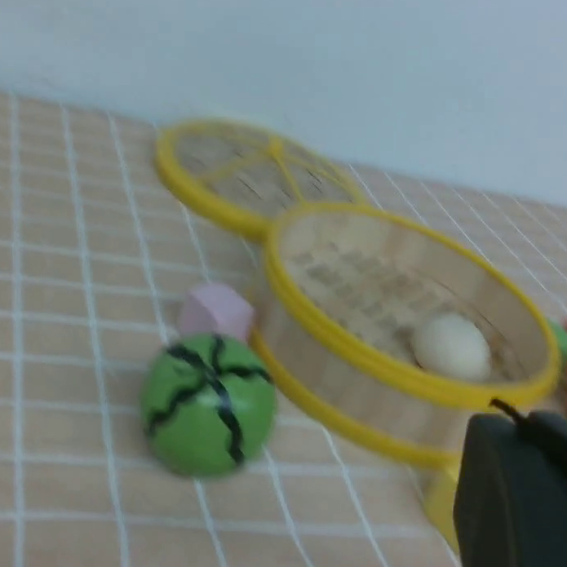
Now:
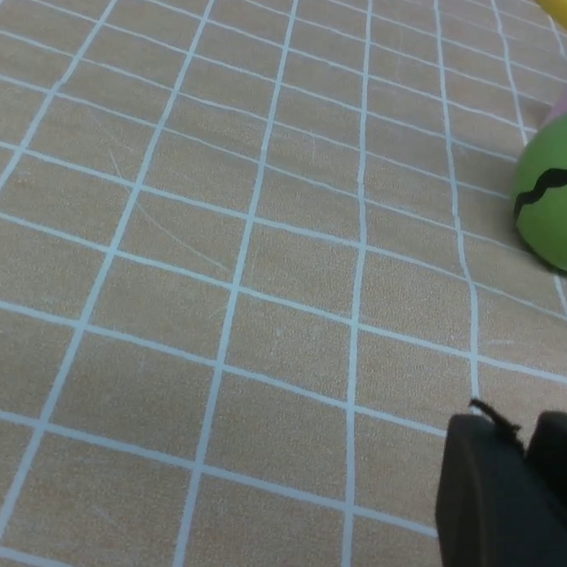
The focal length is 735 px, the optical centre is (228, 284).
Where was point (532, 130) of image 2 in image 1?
[170, 329]
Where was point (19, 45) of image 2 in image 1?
out of view
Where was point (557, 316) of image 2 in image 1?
[197, 522]
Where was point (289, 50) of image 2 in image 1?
out of view
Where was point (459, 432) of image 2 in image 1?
on the gripper
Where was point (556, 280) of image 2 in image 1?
[198, 485]
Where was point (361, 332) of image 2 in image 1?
out of view
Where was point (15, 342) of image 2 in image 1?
out of view
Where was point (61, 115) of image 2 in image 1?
out of view
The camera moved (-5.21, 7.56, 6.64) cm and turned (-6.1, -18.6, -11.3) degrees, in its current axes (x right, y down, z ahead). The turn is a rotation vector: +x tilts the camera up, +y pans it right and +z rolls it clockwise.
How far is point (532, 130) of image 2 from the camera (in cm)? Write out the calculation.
In image 1: (170, 329)
Lens distortion: small
With the camera's turn undone = (170, 329) rotated by (6.1, 18.6, 11.3) degrees = (411, 262)
Shift in y = 262 - 130 = 132 px
Pixels from centre = 262 - 284 = -22 px
Depth = (focal length * move down - pixels from centre * move ahead) / shift = (735 * 7.56 - (-22) * 6.64) / 132 = (5556.6 - (-146.08)) / 132 = 5702.68 / 132 = 43.2 cm
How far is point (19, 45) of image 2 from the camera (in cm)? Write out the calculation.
In image 1: out of view, so can't triangulate
Depth by eye: about 34.0 cm
